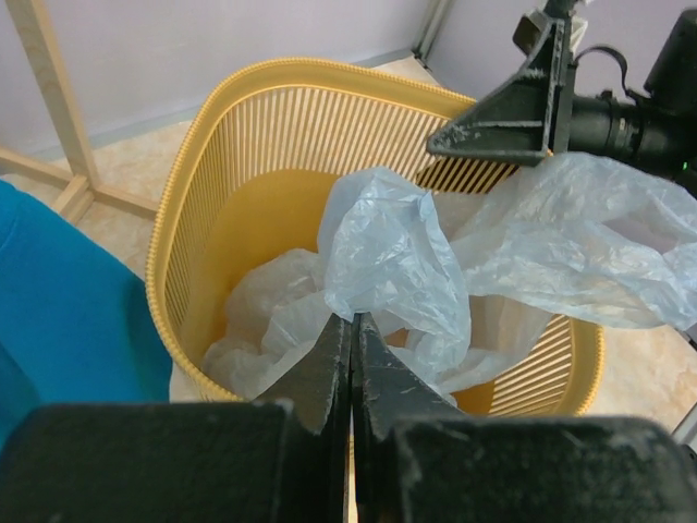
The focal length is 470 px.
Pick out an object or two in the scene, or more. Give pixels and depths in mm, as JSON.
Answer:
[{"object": "bag", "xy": [395, 255], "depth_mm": 144}, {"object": "bin", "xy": [209, 154], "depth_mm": 294}]

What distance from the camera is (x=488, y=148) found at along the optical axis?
32.3 centimetres

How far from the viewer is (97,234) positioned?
54.3 cm

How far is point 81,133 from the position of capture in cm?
47.7

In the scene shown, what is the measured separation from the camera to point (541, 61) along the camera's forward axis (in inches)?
12.58

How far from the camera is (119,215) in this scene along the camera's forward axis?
563 mm

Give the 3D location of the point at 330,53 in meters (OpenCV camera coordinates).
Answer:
(-0.030, -0.344, 0.778)

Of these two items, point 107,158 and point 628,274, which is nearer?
point 628,274

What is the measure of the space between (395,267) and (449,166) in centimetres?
25.7

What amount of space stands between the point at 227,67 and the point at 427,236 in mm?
624

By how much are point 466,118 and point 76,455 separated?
1.095 ft

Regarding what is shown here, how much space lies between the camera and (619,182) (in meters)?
0.274

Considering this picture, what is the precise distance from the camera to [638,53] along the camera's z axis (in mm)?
624

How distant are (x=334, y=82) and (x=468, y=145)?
10.9 centimetres

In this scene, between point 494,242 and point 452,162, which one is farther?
point 452,162

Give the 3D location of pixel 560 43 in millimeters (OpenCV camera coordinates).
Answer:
(143, -147, 313)

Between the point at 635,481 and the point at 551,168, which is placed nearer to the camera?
the point at 635,481

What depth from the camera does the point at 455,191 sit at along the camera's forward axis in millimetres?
389
